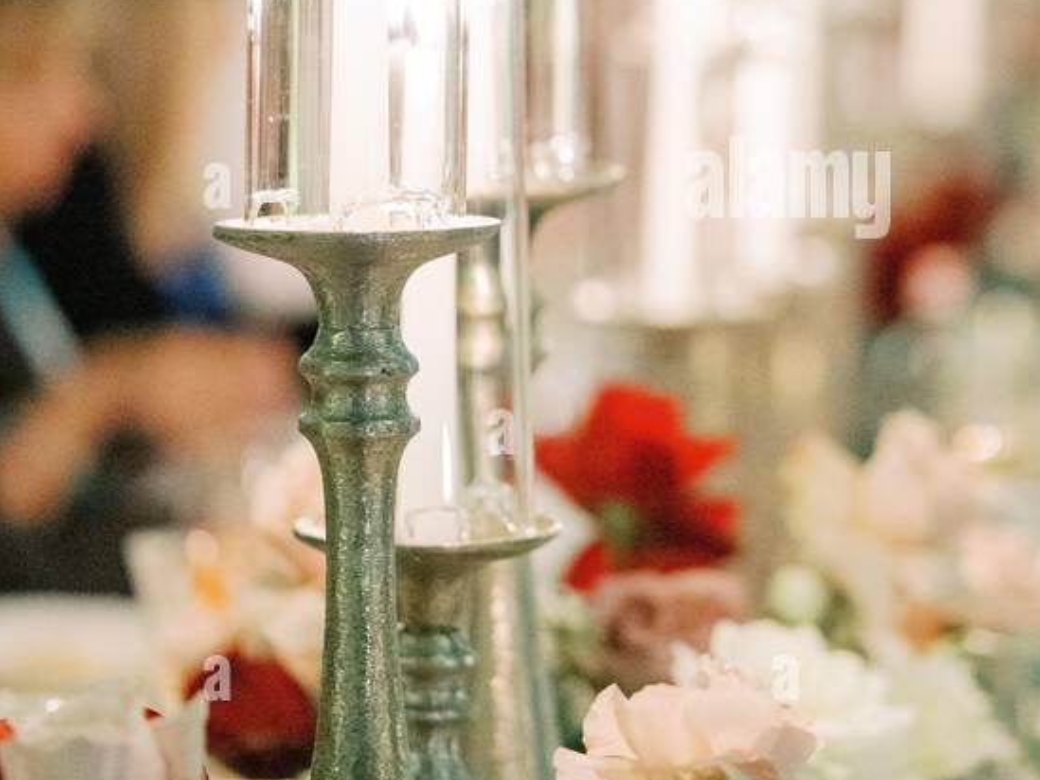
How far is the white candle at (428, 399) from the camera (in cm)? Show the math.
Edges: (435, 260), (429, 539)
Physical span: about 12.8 cm
Apparent span = sqrt((435 - 429)^2 + (539 - 260)^2) = 279 px
Focal length: about 3210 px
Depth = focal length * physical span / apparent span = 3210 * 12.8 / 279 = 147.3 cm
